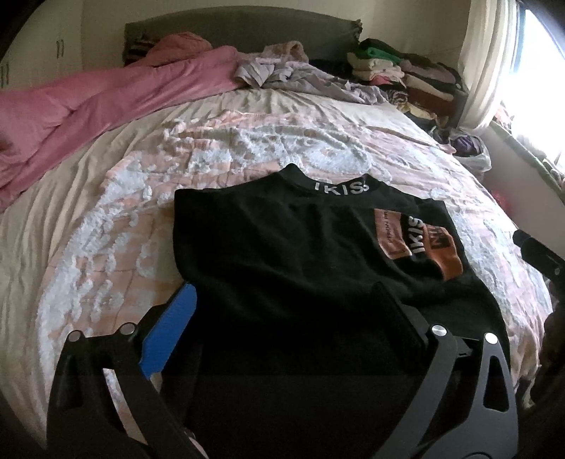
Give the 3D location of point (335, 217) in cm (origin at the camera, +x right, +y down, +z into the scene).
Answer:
(6.0, -0.9, 24.3)

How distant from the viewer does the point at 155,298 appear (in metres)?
0.170

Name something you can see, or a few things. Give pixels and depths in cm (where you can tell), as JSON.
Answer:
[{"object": "pink duvet", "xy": [88, 109]}, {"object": "pink-and-white textured bedspread", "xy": [247, 141], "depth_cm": 38.0}]

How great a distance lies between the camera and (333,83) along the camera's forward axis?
0.810 m

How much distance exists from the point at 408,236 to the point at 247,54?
172.2 centimetres

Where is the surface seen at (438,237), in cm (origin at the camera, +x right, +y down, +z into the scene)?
(21.0, 1.6, 23.8)

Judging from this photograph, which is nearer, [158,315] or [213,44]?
[158,315]

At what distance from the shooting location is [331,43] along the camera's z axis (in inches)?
52.92

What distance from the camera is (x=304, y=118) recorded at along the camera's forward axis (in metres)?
0.520

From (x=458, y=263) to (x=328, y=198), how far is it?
0.199 metres

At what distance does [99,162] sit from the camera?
0.337m

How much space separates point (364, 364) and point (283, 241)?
0.437ft

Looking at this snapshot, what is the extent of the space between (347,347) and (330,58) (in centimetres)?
202.3

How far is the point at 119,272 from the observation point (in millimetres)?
180

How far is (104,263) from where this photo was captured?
182 mm

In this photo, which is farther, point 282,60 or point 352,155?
point 282,60

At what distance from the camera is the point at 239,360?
13.7cm

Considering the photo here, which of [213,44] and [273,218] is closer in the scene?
[273,218]
